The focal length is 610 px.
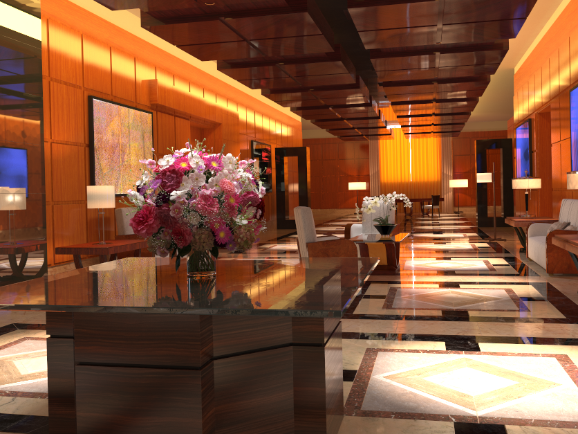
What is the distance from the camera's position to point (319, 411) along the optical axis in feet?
8.57

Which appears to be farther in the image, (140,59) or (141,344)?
(140,59)

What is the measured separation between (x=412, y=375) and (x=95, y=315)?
2131 mm

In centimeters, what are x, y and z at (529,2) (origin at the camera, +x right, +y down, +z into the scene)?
(281, -250, 706)

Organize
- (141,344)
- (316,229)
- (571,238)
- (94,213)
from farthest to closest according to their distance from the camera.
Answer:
1. (316,229)
2. (94,213)
3. (571,238)
4. (141,344)

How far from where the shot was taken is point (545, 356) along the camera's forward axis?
4123mm

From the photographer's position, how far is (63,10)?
8.19 m

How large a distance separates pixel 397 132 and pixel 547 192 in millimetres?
16997

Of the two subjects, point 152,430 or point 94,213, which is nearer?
point 152,430

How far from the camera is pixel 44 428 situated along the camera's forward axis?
306cm

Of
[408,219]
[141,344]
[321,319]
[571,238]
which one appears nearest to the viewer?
[141,344]

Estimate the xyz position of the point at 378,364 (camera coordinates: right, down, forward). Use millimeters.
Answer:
(585, 960, 4030)

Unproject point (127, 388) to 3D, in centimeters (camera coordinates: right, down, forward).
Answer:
(-62, 65, 236)

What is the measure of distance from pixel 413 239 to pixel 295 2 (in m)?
7.63

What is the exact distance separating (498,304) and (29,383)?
4.20 metres

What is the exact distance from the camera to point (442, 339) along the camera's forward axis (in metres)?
4.65

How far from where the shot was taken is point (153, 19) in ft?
25.2

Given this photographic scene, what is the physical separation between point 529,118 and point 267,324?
39.9 feet

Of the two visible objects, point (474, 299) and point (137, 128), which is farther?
point (137, 128)

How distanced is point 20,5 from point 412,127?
16042 mm

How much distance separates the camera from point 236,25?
25.5 ft

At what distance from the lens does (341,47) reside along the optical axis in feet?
33.2

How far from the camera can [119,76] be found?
31.6ft
